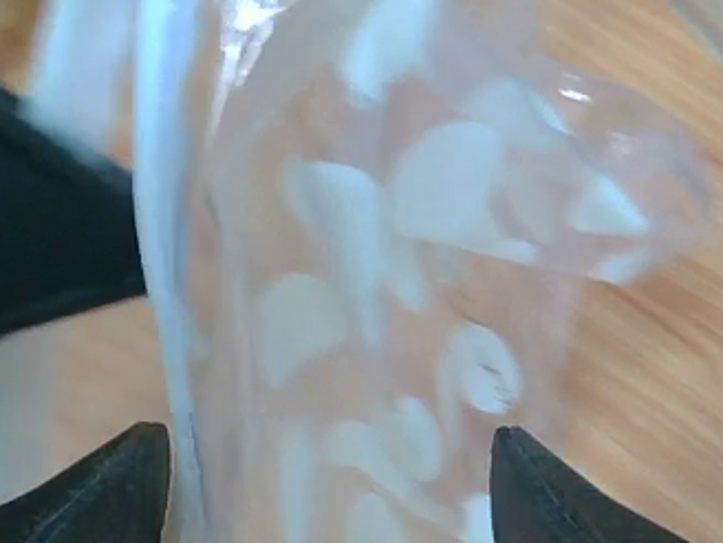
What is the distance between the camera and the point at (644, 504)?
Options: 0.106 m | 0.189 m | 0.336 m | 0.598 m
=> 0.336 m
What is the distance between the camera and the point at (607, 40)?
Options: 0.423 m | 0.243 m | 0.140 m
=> 0.423 m
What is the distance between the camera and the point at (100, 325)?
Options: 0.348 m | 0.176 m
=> 0.348 m
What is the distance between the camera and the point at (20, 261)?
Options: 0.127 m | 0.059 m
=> 0.127 m
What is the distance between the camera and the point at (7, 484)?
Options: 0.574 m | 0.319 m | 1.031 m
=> 0.319 m
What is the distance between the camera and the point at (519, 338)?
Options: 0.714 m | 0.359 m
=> 0.359 m
